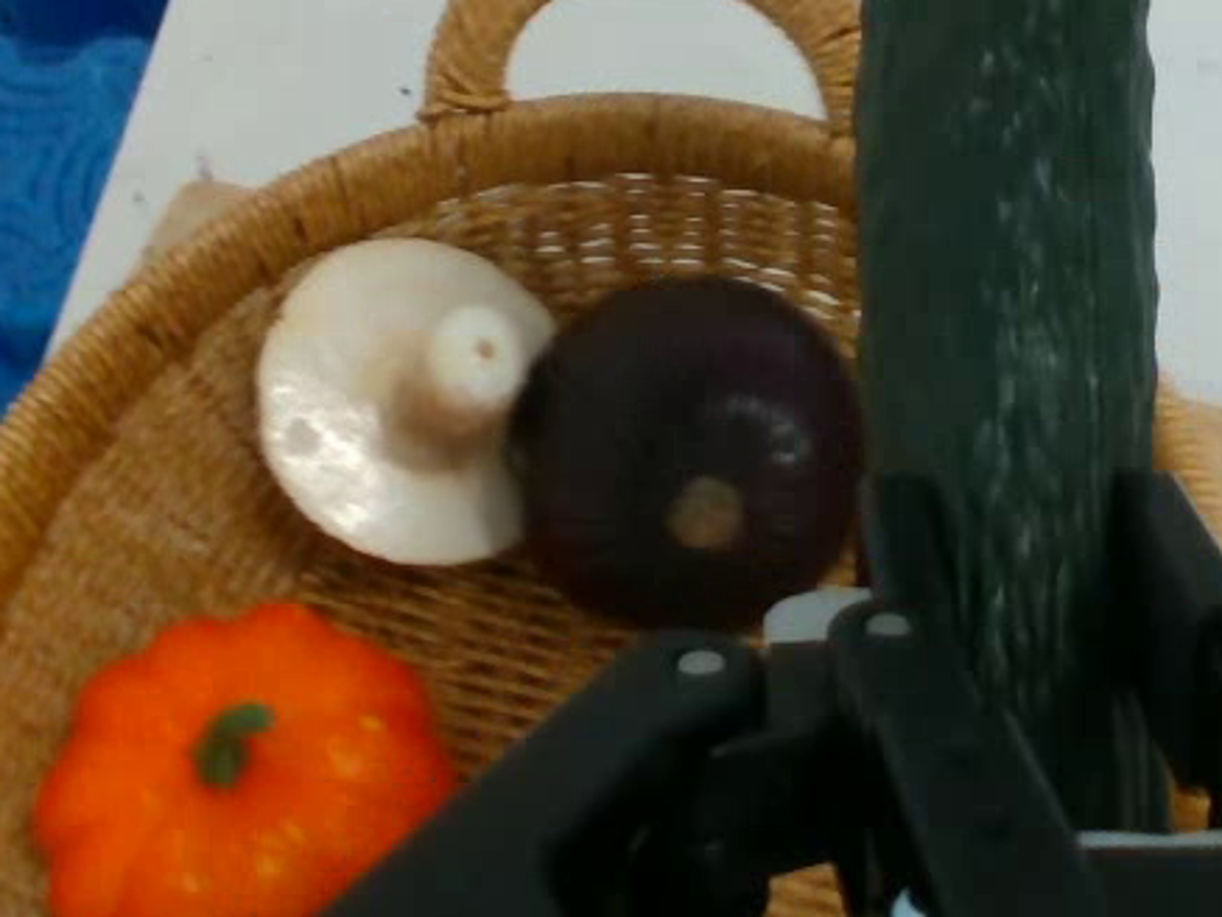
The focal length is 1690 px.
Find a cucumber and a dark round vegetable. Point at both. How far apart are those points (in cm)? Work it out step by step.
Cucumber: at (1008, 71), depth ~ 19.7 cm
Dark round vegetable: at (683, 434), depth ~ 34.8 cm
Offset in the image plane ~ 6.5 cm
Depth offset = 34.8 - 19.7 = 15.1 cm
Distance = sqrt(offset in the image plane**2 + depth offset**2) = sqrt(6.5**2 + 15.1**2) = 16.4 cm
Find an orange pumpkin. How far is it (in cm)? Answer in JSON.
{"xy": [250, 759], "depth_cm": 34.0}
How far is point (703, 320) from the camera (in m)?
0.359
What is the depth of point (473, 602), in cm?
41.5
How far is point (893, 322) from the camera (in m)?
0.199
